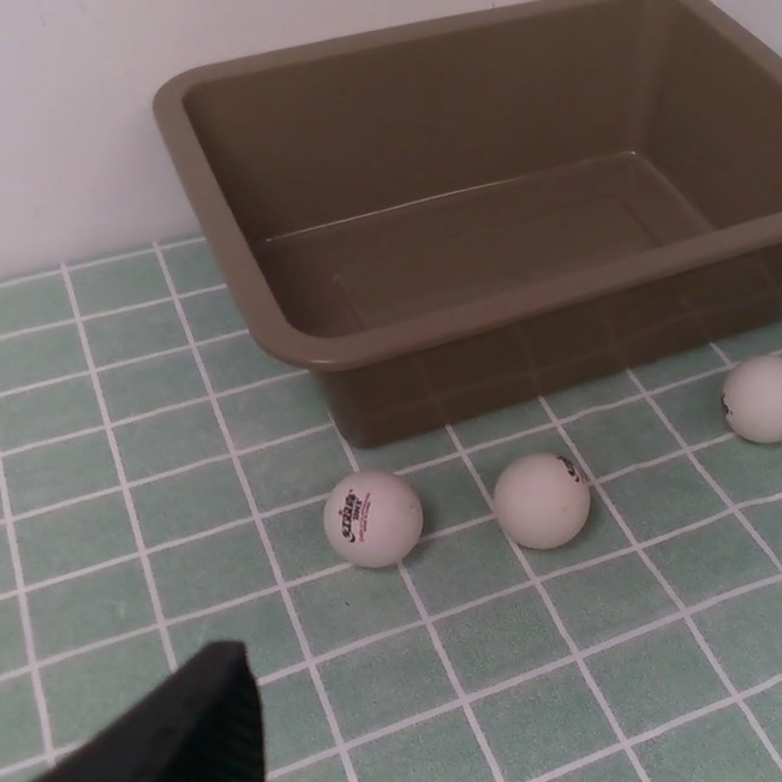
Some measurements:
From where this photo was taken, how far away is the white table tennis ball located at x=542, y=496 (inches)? 16.9 in
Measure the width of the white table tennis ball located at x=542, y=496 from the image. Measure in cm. 3.9 cm
